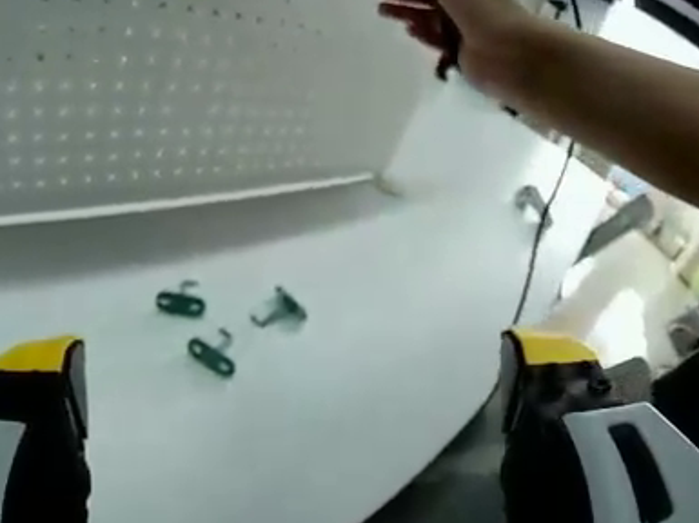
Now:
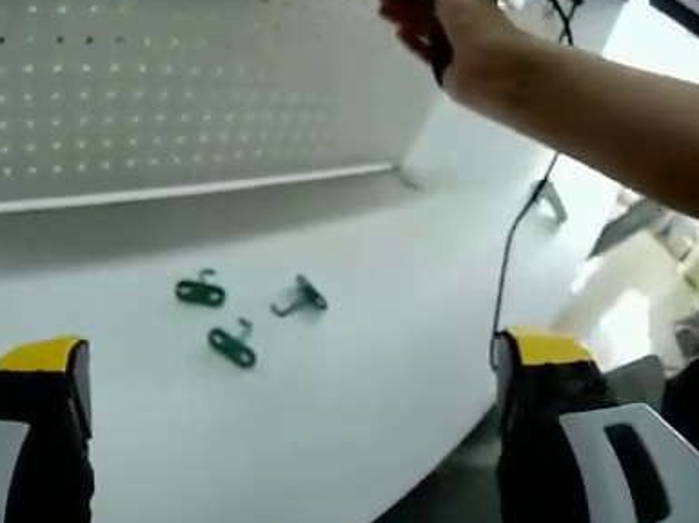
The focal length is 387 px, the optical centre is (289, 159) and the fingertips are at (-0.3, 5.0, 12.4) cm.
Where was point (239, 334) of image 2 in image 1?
[219, 344]
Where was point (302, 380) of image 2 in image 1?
[282, 390]
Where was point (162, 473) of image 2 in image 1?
[147, 481]
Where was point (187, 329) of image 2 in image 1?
[168, 340]
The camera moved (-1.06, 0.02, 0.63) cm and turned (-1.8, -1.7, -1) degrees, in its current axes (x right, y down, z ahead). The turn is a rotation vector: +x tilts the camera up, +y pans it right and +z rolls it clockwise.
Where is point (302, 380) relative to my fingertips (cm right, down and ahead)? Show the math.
Match in image 1: (282, 390)
Lens distortion: too large to triangulate
Estimated depth ≈ 28.4 cm
Right of the camera ≈ 1.1 cm
Down from the camera ≈ 18.4 cm
Offset = (right, down, depth) - fingertips = (1.1, 18.4, 28.4) - (-0.3, 5.0, 12.4) = (1.4, 13.4, 16.0) cm
Between the fingers? no
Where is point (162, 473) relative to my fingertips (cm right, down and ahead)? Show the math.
Match in image 1: (147, 481)
Lens distortion: too large to triangulate
Estimated depth ≈ 18.4 cm
Right of the camera ≈ -8.4 cm
Down from the camera ≈ 20.9 cm
Offset = (right, down, depth) - fingertips = (-8.4, 20.9, 18.4) - (-0.3, 5.0, 12.4) = (-8.1, 15.9, 6.0) cm
Between the fingers? no
